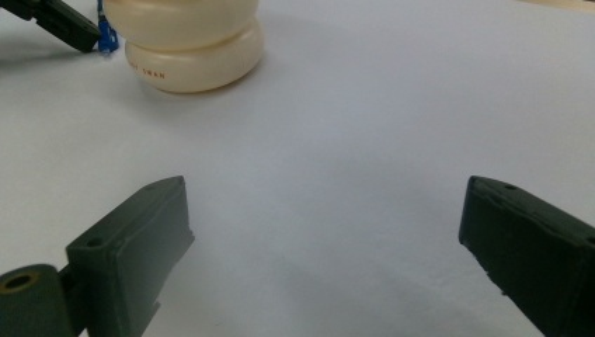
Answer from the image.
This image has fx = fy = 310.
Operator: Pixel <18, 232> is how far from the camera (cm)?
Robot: 14.8 cm
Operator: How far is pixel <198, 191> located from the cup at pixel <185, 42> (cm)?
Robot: 9.5 cm
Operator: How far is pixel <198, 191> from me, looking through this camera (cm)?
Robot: 16.0 cm
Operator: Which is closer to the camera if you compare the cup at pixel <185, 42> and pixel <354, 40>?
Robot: The cup at pixel <185, 42>
